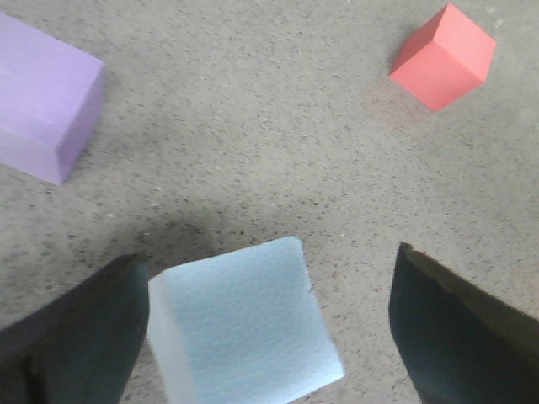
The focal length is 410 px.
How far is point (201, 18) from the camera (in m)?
0.339
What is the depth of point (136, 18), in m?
0.315
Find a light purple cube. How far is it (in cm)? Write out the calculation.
Position in the image: (51, 82)
Opposite edges: (52, 37), (52, 182)
Size in the image = 182 − 37 = 145 px
True size ≈ 8.2 cm
Distance = focal length × true size ÷ size in the image = 410 × 8.2 ÷ 145 = 23.2 cm
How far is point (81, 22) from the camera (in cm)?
29.6
